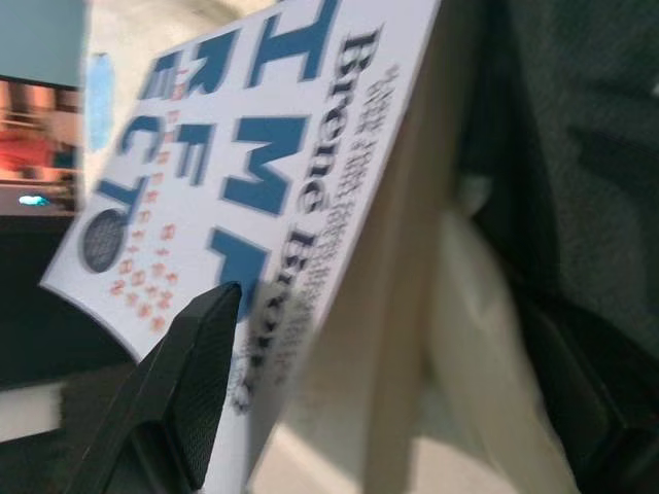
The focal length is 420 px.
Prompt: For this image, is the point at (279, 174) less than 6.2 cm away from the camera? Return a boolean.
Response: false

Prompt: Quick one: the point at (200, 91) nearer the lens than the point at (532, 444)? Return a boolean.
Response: false

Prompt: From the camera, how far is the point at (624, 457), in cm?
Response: 6.5 cm

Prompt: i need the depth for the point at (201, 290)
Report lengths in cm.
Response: 13.0 cm

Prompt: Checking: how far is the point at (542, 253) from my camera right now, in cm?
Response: 9.2 cm

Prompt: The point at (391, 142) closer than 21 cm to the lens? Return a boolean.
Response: true

